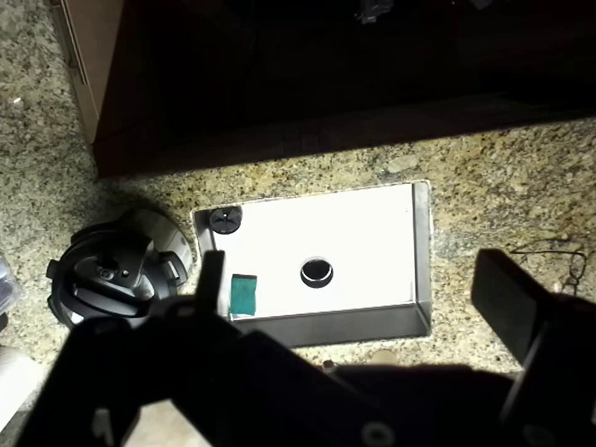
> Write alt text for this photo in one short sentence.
A view from above of a metal sink in a speckled stone countertop, with a black-lidded pot to its left.
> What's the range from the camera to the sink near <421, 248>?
1123 mm.
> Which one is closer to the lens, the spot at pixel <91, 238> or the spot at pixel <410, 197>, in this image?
The spot at pixel <91, 238>.
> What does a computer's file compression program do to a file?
Makes it take up less space
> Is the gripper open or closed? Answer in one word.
Open
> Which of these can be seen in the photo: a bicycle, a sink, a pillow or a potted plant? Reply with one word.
Sink
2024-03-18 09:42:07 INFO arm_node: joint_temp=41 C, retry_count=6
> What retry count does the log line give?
6 retries
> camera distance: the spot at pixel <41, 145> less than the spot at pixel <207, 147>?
Yes.
